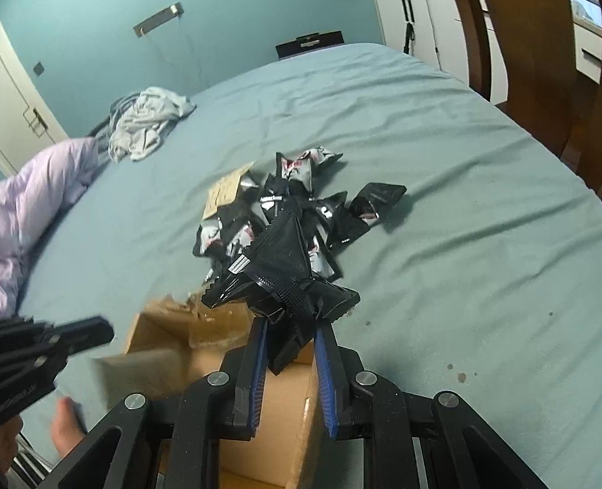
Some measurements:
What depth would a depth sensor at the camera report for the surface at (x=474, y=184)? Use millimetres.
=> approx. 301 millimeters
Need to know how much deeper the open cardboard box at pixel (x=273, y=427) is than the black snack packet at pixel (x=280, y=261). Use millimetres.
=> approx. 85 millimeters
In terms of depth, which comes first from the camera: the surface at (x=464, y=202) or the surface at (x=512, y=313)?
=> the surface at (x=512, y=313)
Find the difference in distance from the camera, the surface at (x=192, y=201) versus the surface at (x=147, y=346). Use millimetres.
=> approx. 206 millimeters
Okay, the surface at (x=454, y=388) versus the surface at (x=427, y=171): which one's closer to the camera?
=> the surface at (x=454, y=388)
